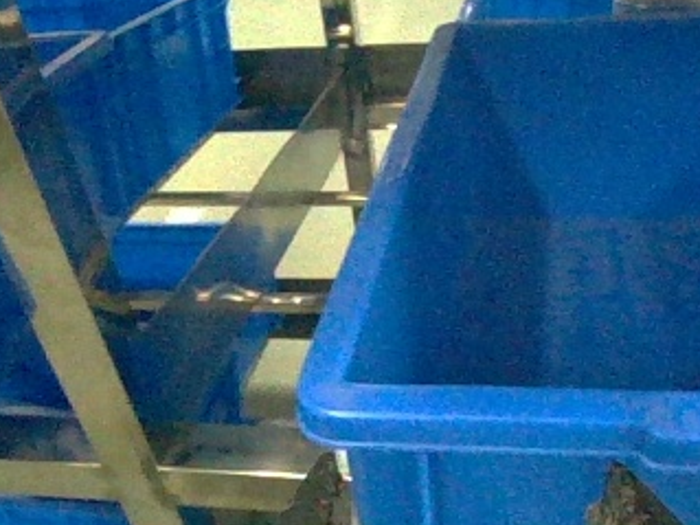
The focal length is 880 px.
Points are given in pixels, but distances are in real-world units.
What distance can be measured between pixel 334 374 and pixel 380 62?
892 mm

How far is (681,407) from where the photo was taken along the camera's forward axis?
274 millimetres

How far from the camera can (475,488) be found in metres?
0.30

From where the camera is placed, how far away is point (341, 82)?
111.4cm

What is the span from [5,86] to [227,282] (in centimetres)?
32.1

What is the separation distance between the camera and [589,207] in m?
0.74

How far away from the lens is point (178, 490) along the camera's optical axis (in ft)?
1.80

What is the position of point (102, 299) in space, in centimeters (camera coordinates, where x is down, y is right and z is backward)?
(2.1, -13.4, -47.1)

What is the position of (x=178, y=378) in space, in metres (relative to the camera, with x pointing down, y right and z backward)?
(0.077, -0.114, -0.574)

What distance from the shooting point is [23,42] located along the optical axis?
1.327ft

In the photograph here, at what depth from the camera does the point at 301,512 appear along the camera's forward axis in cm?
8.5

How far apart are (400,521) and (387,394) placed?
0.184 ft

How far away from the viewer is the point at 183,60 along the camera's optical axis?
1.01 metres

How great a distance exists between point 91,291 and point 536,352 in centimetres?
30.4

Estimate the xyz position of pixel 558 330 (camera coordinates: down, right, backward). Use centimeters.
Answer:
(5.0, 14.8, -62.2)

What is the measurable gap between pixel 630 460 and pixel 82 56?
1.941ft

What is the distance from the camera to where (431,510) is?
0.31m
